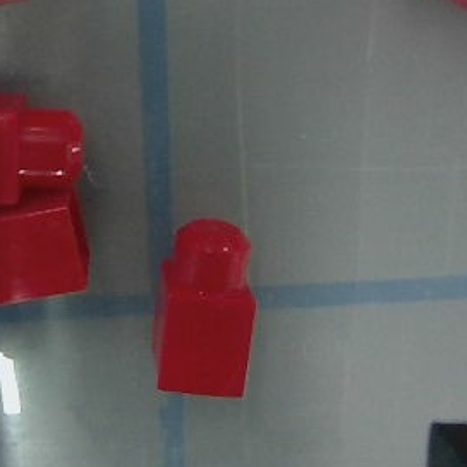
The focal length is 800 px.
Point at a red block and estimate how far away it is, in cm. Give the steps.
Position in the image: (203, 333)
Opposite edges: (158, 302), (255, 312)
Apparent span = √((255 - 158)² + (312 - 302)²) = 98 px
Physical span ≈ 4.3 cm
Distance from the camera = focal length · physical span / apparent span = 800 · 4.3 / 98 = 35.1 cm
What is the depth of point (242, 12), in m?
0.360
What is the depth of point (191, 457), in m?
0.424
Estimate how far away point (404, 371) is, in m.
0.411
